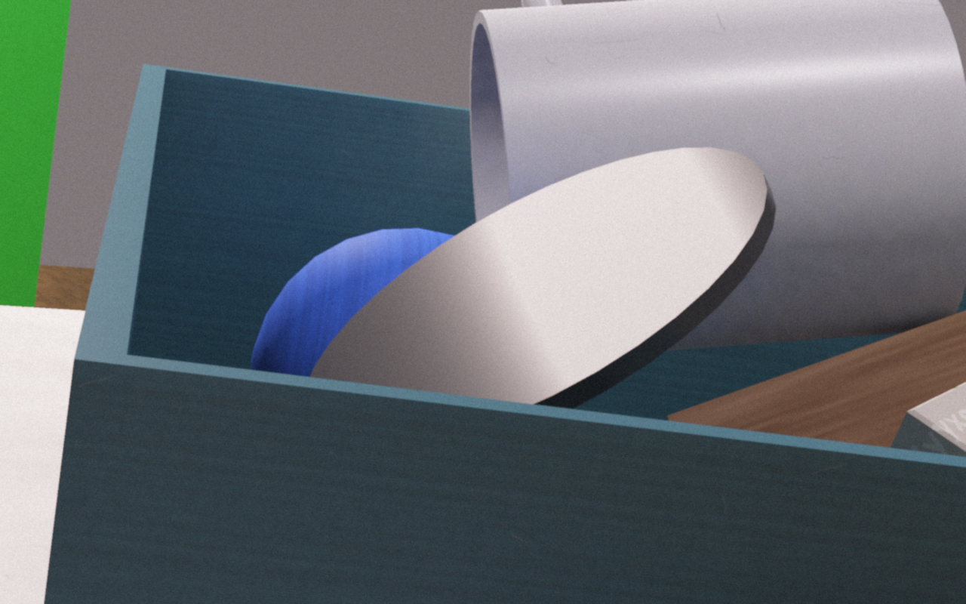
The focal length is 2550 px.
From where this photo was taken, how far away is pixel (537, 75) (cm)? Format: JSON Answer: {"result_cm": 59.7}
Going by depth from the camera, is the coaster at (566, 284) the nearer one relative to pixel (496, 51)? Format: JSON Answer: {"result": true}
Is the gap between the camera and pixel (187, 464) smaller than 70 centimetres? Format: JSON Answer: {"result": true}
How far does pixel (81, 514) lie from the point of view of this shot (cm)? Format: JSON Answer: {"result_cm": 31.8}
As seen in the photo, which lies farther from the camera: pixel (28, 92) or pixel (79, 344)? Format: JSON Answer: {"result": "pixel (28, 92)"}
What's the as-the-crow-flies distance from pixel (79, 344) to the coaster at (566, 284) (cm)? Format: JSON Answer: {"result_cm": 16.1}
